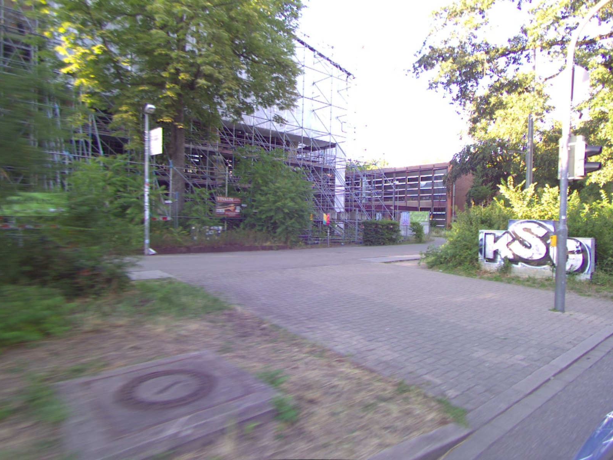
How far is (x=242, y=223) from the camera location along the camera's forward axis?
17125mm

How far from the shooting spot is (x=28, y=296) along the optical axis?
399 centimetres

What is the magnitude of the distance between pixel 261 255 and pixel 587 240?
899 centimetres

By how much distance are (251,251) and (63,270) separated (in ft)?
28.8

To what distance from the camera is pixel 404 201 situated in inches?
1993

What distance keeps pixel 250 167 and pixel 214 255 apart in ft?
24.4

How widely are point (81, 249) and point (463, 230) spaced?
36.3 ft

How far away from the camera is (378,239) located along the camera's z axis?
808 inches

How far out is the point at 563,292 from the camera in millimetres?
8228

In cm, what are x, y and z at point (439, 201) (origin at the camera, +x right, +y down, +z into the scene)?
(1643, -341, 4658)

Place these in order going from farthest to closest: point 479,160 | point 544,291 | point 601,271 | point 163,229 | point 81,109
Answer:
point 479,160 → point 163,229 → point 601,271 → point 544,291 → point 81,109

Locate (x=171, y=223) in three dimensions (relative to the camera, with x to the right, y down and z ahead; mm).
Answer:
(-5546, -271, 15773)

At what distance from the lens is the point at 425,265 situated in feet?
39.7

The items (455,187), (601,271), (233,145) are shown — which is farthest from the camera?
(455,187)

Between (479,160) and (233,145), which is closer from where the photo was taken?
(233,145)

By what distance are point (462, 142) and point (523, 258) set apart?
107 feet

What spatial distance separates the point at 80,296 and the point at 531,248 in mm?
10188

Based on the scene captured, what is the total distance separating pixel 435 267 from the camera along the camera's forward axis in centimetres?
1156

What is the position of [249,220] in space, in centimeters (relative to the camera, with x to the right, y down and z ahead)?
(-252, -39, 1700)

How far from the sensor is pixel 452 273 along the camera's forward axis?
10.5m

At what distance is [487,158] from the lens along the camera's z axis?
38.6m

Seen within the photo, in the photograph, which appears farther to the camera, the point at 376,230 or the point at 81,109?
the point at 376,230

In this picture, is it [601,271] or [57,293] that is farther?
[601,271]
